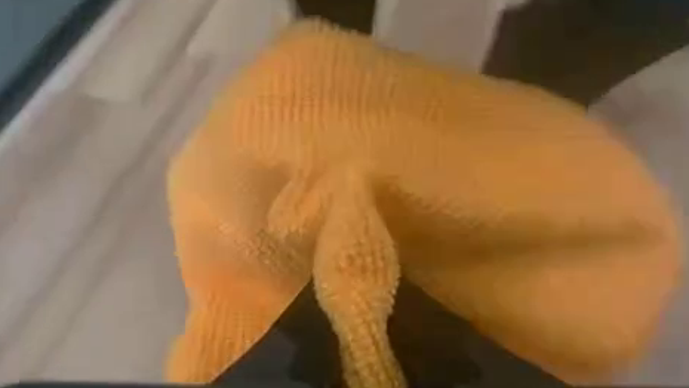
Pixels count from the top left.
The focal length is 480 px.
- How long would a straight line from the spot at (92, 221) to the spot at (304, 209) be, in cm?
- 9.7 centimeters
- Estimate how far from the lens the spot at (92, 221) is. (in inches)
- 5.7 inches
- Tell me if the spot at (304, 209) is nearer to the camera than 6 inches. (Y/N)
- Y
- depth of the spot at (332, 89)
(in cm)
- 8.9 centimeters
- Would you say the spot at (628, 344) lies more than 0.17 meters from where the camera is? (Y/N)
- N
